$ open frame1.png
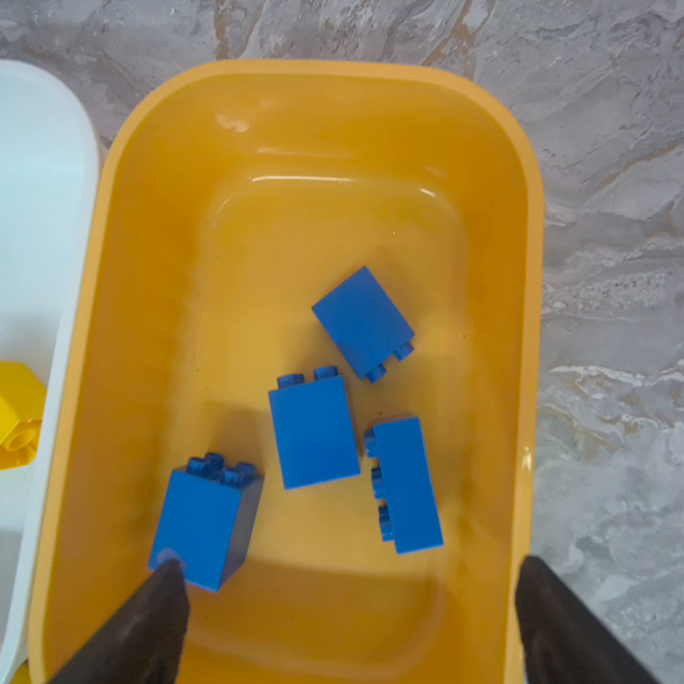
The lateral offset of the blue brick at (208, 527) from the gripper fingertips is 0.05 m to the left.
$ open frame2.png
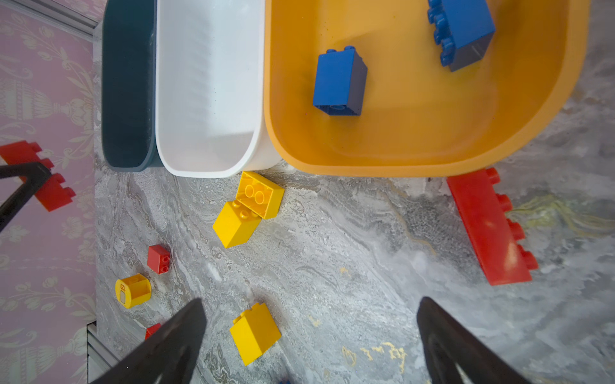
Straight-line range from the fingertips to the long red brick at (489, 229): 0.11 m.
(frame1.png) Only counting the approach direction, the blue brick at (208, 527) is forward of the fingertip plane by 0.07 m.
